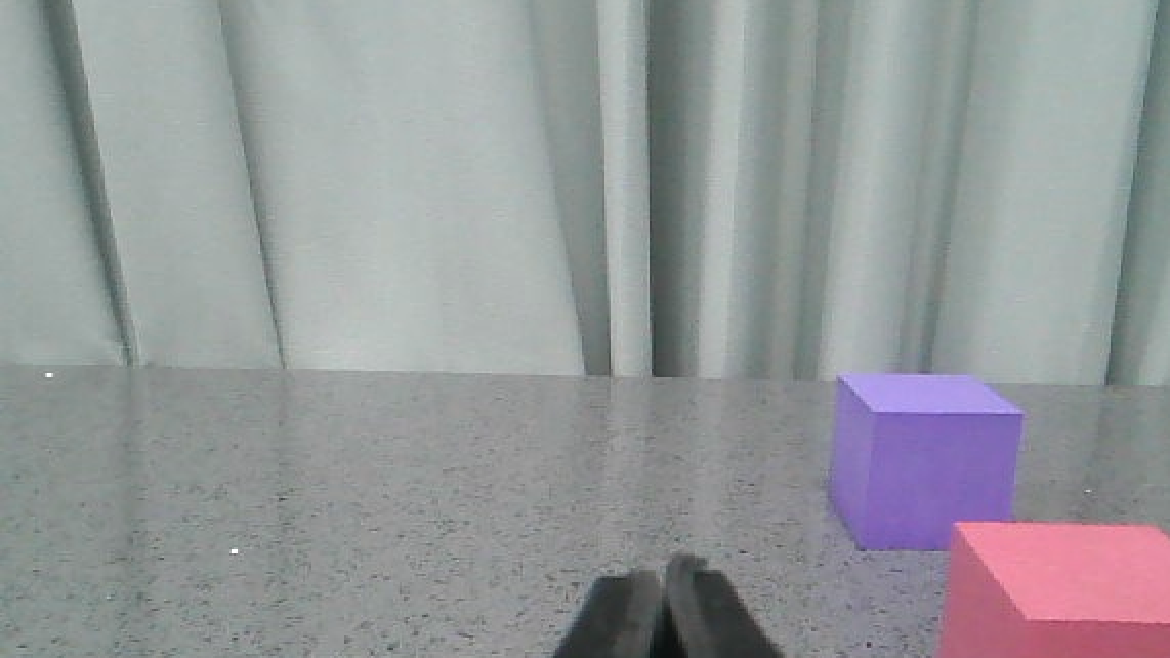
Question: From this photo, how wide is the purple cube? Measure in inches.
Answer: 3.0 inches

Question: distance from camera to the purple cube? Measure in inches.
Answer: 15.8 inches

